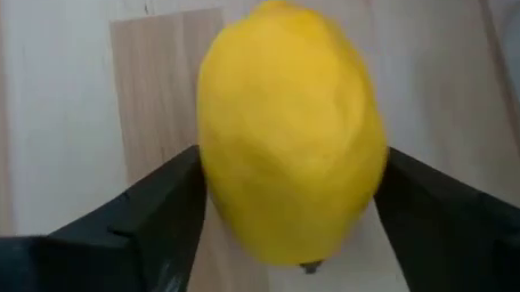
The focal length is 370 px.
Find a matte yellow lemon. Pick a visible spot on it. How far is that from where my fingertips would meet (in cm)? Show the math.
Where the fingertips would meet: pixel (289, 164), depth ~ 10.9 cm
Matte yellow lemon: pixel (291, 124), depth ~ 7.9 cm
Ahead = object depth - fingertip depth = 7.9 - 10.9 = -3.0 cm
Right of the fingertips ~ -0.2 cm
Down from the fingertips ~ -1.4 cm
Distance = sqrt(ahead**2 + right**2 + down**2) = sqrt((-3.0)**2 + (-0.2)**2 + (-1.4)**2) = 3.3 cm
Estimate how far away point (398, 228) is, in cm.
8.8
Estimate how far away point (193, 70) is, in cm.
12.3
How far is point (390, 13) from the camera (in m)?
0.129
